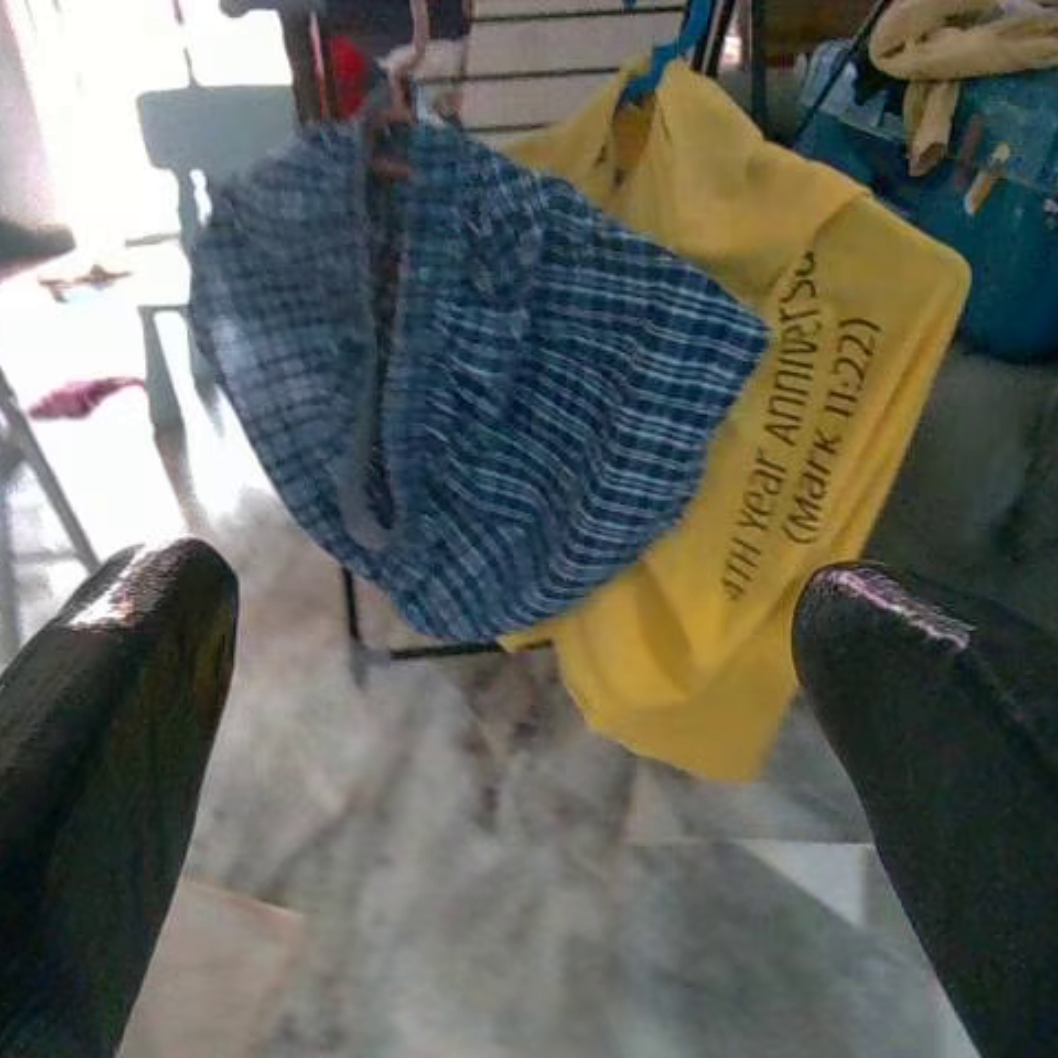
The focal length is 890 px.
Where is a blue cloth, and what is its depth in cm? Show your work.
Position in the image: (516, 430)
Edge pixels: (213, 222), (671, 524)
Apparent size = √((671 − 213)² + (524 − 222)²) = 549 px
Real size ≈ 37.9 cm
Depth = focal length × real size ÷ apparent size = 890 × 37.9 ÷ 549 = 61.4 cm
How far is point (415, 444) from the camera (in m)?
0.595
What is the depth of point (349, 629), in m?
1.117
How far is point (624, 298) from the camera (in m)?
0.495
